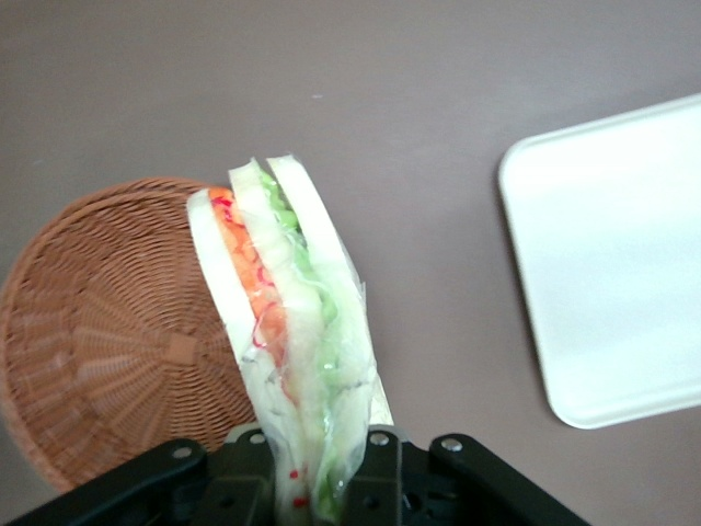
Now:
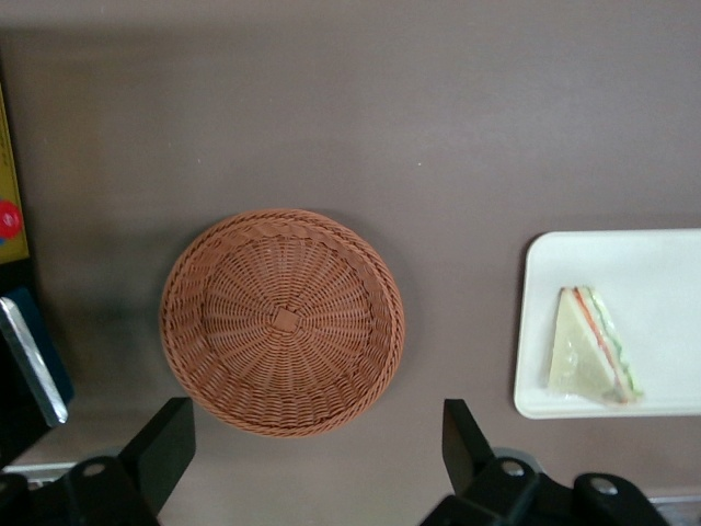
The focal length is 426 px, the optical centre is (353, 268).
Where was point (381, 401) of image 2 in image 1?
hidden
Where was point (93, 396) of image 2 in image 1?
out of view
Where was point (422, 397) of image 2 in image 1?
[411, 428]
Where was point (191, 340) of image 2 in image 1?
[58, 408]
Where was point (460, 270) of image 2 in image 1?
[412, 226]
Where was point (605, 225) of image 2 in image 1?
[598, 115]
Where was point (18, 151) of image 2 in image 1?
out of view
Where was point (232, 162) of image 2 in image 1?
[78, 154]
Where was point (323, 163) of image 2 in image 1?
[192, 127]
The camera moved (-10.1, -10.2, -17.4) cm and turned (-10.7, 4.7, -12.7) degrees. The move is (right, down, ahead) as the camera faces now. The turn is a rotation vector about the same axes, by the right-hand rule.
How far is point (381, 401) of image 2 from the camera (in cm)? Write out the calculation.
In image 1: hidden, so can't triangulate
Estimated depth ≈ 59.5 cm
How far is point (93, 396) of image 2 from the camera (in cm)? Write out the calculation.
In image 1: out of view, so can't triangulate
Estimated depth ≈ 58.5 cm
